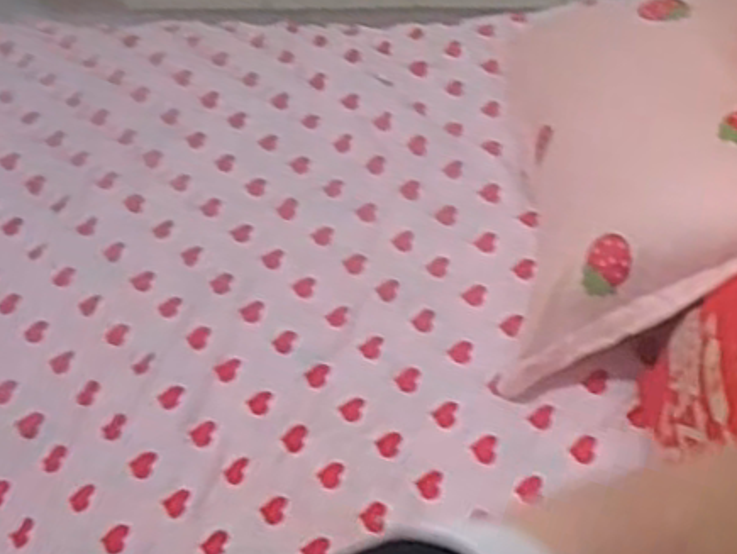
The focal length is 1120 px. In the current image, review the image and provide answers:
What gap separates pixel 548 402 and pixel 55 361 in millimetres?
641

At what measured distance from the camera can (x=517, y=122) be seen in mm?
1692

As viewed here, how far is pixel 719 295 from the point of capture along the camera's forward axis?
1.193 m

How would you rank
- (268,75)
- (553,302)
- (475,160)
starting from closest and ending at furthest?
(553,302) < (475,160) < (268,75)

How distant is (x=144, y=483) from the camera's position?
137.6 centimetres

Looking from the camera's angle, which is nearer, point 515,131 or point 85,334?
point 85,334

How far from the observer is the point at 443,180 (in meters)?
1.642

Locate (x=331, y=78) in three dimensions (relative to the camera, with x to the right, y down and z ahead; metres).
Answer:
(-0.059, -0.321, 1.824)

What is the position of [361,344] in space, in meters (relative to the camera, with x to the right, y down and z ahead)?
(-0.008, 0.090, 1.476)

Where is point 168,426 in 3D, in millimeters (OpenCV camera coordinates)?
(-246, 185, 1403)

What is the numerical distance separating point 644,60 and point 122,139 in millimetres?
811

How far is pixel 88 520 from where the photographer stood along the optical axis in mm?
1357

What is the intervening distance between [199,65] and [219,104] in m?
0.110

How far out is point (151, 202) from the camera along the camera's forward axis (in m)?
1.668

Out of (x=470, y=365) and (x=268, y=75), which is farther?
(x=268, y=75)

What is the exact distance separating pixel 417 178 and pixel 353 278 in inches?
7.88

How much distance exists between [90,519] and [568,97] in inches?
33.84

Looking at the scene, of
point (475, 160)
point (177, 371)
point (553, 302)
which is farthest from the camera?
point (475, 160)

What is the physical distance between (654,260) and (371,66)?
69.7 centimetres

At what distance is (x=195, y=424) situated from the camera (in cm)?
138.4

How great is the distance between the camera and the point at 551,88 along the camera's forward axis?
5.392 feet

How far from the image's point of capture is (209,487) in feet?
4.436

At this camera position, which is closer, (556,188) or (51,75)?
(556,188)
